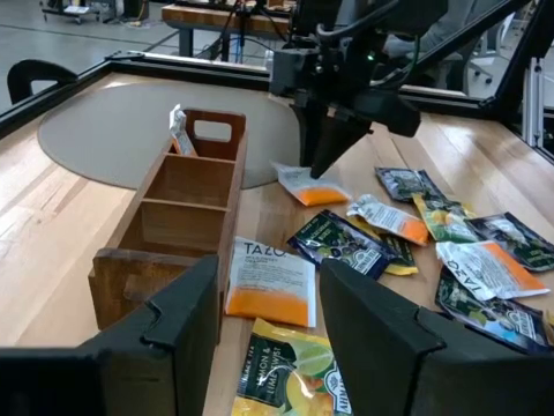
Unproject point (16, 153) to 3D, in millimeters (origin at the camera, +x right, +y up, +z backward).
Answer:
(-306, 65, -411)

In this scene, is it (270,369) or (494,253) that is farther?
(494,253)

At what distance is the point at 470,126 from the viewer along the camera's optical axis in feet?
2.224

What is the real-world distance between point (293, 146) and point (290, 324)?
0.302 metres

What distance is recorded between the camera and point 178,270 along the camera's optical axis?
0.217 meters

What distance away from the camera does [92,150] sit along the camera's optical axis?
1.445 feet

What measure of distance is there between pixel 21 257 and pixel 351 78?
336 mm

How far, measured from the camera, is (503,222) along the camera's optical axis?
1.368 ft

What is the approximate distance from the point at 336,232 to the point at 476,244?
13.1 centimetres

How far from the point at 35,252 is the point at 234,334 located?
0.182 m

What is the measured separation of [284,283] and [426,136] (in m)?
0.422

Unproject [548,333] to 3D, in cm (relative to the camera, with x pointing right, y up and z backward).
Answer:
(20.0, -9.3, -29.2)

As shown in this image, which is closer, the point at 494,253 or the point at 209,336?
the point at 209,336

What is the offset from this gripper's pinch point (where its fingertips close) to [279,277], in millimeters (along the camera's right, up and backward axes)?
(1, -37, -194)

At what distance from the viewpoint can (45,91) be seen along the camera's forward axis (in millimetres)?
532

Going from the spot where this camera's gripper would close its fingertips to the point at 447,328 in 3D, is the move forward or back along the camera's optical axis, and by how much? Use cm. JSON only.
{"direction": "back", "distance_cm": 4.2}

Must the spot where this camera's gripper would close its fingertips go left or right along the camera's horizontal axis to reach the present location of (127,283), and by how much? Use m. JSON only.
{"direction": "left", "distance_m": 0.093}

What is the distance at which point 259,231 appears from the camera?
1.169 ft

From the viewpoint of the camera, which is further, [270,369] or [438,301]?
[438,301]

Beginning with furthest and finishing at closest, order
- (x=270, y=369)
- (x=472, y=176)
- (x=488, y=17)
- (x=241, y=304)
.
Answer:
(x=488, y=17), (x=472, y=176), (x=241, y=304), (x=270, y=369)

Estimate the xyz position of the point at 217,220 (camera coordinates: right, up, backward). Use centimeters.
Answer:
(-4.7, -0.9, -29.1)

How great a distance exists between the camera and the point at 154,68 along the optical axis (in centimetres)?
69.9

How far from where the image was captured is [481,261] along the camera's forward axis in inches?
13.52

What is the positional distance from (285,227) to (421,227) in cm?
13.6

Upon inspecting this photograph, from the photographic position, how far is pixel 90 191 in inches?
14.61

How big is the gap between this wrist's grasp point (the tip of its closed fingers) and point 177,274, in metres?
0.126

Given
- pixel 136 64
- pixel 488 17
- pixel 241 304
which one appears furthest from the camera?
pixel 136 64
